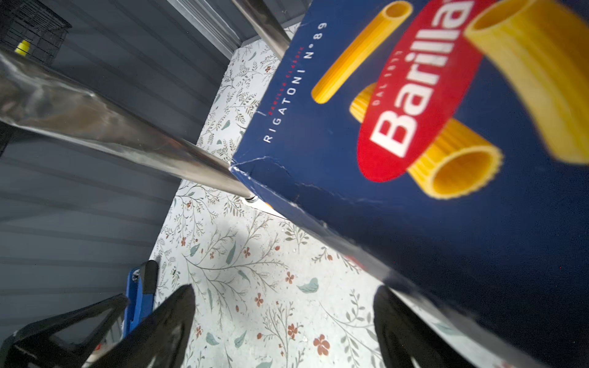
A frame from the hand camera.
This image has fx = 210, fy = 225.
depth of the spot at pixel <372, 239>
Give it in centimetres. It's 7.6 centimeters away.
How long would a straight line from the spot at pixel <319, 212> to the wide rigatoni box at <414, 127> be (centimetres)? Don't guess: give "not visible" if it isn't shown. They're about 5.0 centimeters apart.
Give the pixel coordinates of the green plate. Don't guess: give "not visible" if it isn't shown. not visible
